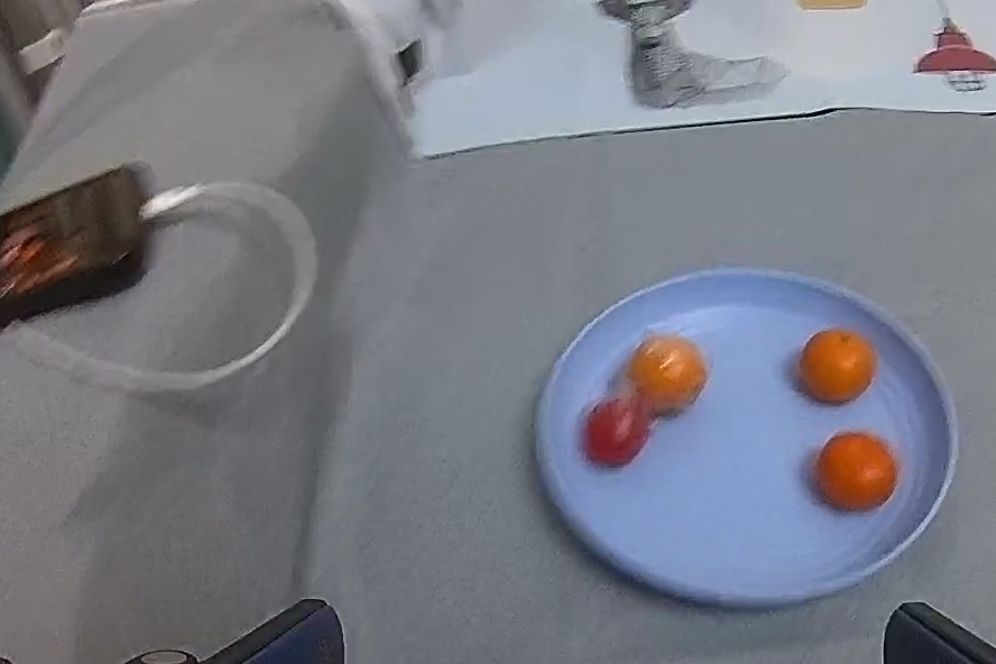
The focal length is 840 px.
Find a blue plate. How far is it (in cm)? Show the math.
Location: (715, 517)
Opposite edges: (536, 437), (957, 437)
Apparent size = 957 - 536 = 421 px
True size ≈ 20.5 cm
Distance = focal length · true size / apparent size = 840 · 20.5 / 421 = 40.9 cm
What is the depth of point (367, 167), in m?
0.516
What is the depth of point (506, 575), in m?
0.381
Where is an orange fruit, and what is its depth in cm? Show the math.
Location: (858, 471)
Opposite edges: (814, 471), (897, 471)
Apparent size = 897 - 814 = 83 px
True size ≈ 3.9 cm
Distance = focal length · true size / apparent size = 840 · 3.9 / 83 = 39.5 cm
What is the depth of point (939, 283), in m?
0.479
